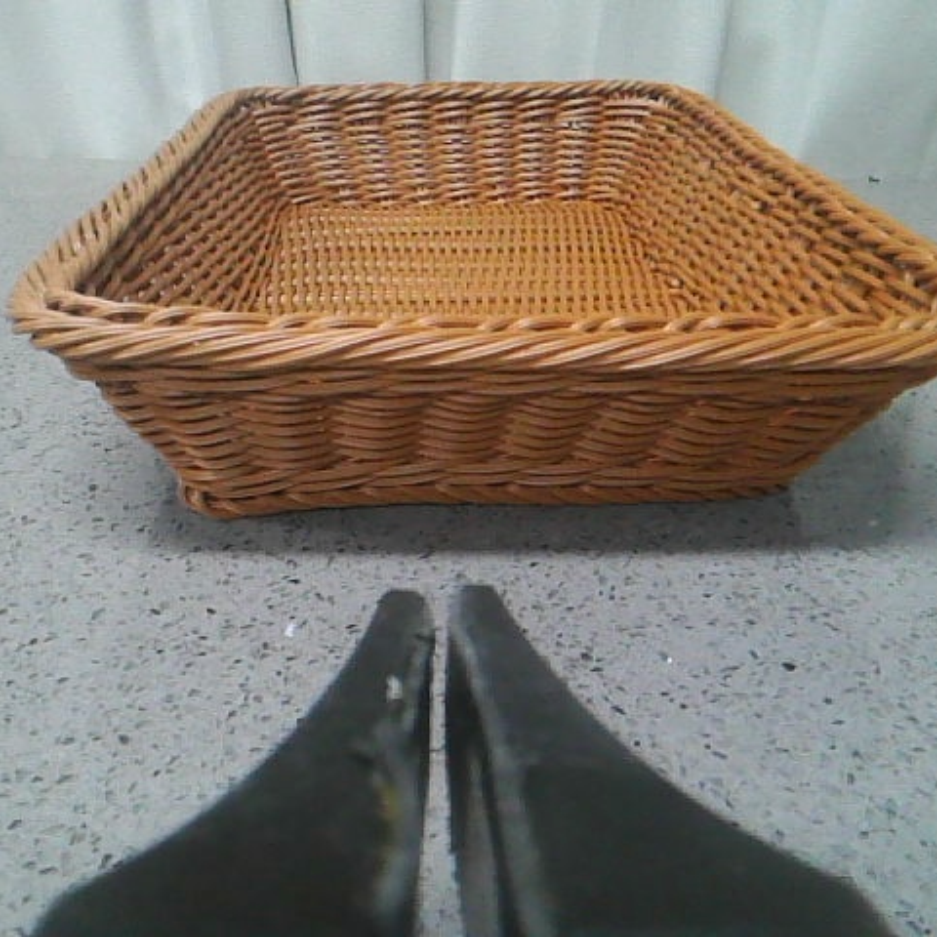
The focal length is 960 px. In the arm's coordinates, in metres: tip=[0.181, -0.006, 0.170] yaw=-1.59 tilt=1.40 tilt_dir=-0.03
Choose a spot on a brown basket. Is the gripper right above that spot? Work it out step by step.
Brown basket: at (360, 293)
Where the gripper would land: below the picture
Gap right in the picture ≈ -0.023 m
Gap up in the picture ≈ 0.280 m
Picture right, in the arm's axes = (cos(yaw), sin(yaw)) = (cos(-1.59), sin(-1.59)) = (-0.019, -1.000)
Picture up, in the arm's axes = (-sin(yaw), cos(yaw)) = (1.000, -0.019)
Move = gap right × picture right + gap up × picture up = -0.023 × (-0.019, -1.000) + 0.280 × (1.000, -0.019) = (0.280, 0.018) m
New position = tip + move = (0.181, -0.006) + (0.280, 0.018) = (0.461, 0.012) m
Length of the move = √(0.280² + 0.018²) = 0.281 m
Lined up (within 0.02 m)? 0.281 ≥ 0.02, so no
